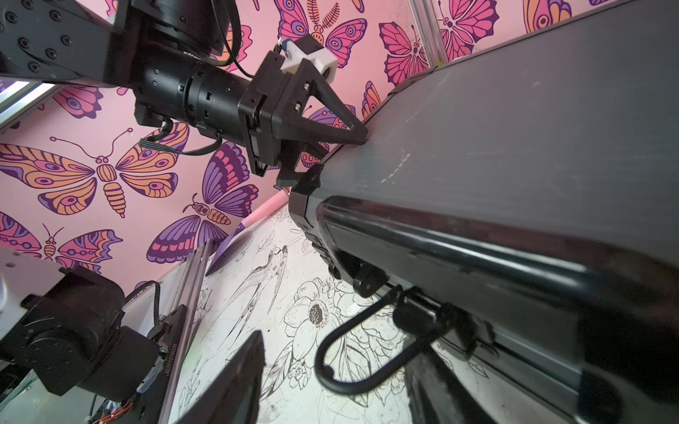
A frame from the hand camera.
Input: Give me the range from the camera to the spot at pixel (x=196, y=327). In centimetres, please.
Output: 35.1 cm.
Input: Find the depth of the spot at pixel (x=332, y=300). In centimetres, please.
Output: 24.3 cm.
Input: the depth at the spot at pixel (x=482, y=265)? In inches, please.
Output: 2.5 in.
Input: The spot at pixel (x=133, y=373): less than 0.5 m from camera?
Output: Yes.
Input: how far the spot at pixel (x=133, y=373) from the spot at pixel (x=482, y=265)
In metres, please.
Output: 0.394 m.
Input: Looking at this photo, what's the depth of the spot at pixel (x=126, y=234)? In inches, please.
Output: 21.4 in.
